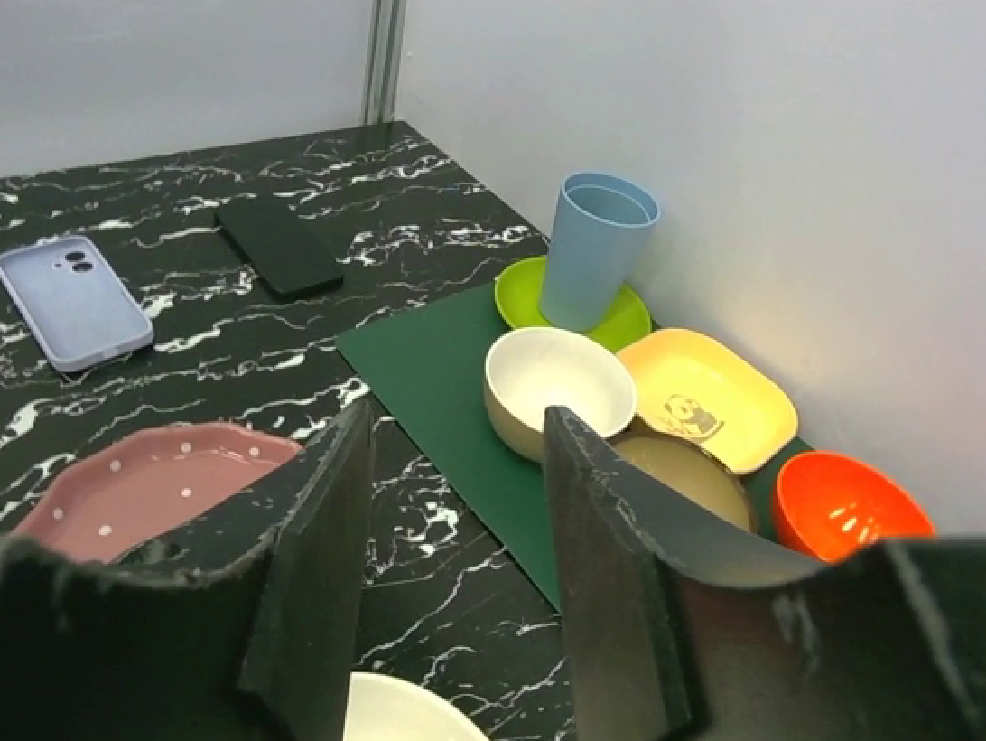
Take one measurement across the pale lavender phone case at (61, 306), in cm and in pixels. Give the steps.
True span ≈ 8.1 cm
Opposite edges: (29, 326), (116, 274)
Span in the image = √((116 - 29)² + (326 - 274)²) = 101 px
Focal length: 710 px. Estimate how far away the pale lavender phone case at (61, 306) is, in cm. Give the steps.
Distance from the camera = focal length × true span / span in the image = 710 × 8.1 / 101 = 56.9 cm
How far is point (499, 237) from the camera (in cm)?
76.9
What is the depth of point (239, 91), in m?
0.817
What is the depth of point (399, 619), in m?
0.425
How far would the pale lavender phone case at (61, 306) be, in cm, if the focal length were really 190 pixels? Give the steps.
Distance from the camera = focal length × true span / span in the image = 190 × 8.1 / 101 = 15.2 cm
